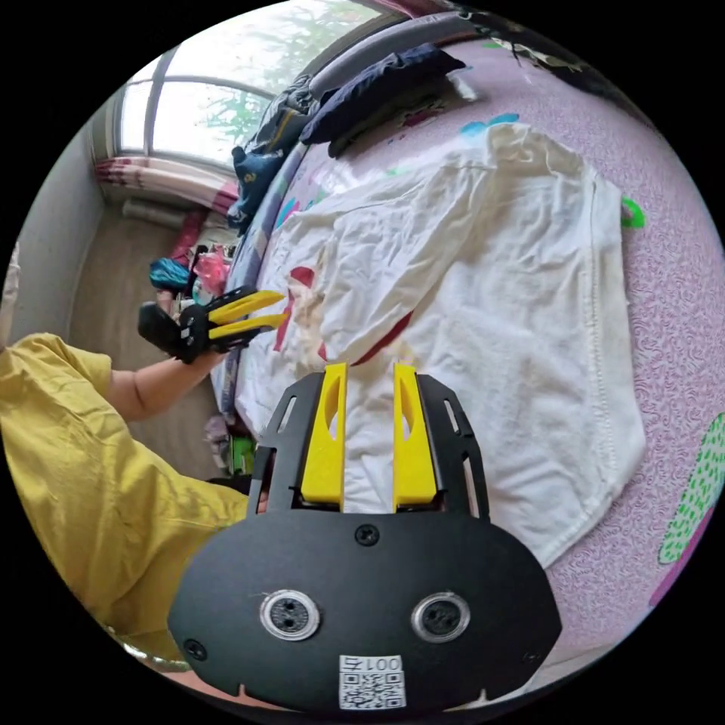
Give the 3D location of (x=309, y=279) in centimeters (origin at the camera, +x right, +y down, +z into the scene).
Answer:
(-10.8, -17.5, 38.2)

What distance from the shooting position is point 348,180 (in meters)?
0.355

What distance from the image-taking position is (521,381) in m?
0.124

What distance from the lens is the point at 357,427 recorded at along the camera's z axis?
24.4 cm

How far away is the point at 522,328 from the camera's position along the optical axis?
0.128 m

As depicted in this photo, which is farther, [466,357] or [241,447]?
[241,447]

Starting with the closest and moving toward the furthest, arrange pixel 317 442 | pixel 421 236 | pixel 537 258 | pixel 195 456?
1. pixel 317 442
2. pixel 537 258
3. pixel 421 236
4. pixel 195 456

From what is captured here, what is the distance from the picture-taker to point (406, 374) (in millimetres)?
108

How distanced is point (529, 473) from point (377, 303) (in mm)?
205

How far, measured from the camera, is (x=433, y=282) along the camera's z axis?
0.614 feet

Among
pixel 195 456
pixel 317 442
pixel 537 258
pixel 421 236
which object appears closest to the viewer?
pixel 317 442

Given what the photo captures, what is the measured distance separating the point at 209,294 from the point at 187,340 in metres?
1.927

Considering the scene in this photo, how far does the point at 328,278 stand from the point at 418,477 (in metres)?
0.325

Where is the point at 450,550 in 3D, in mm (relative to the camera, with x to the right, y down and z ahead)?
(22, 45, 39)

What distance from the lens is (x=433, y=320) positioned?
0.605 feet

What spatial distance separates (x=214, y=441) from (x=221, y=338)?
11.900 ft

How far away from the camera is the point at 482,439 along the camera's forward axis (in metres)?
0.141

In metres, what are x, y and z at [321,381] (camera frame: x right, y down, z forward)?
(-0.021, 0.005, 0.102)

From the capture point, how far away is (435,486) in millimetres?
61

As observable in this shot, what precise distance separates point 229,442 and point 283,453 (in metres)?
3.749

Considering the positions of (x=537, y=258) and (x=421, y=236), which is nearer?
(x=537, y=258)

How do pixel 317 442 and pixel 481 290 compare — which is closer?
pixel 317 442

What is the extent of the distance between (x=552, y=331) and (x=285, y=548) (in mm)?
184
